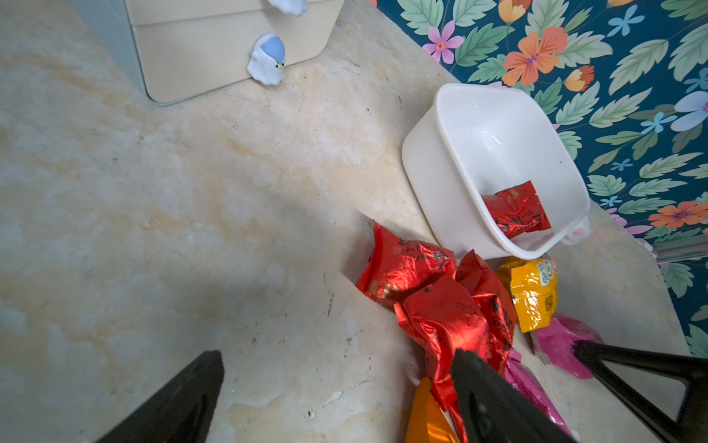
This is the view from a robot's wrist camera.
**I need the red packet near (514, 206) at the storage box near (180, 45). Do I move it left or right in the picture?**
left

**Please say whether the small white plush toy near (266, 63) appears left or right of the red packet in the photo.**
left

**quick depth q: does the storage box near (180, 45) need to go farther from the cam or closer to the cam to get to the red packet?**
farther

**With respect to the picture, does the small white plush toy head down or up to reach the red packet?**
down

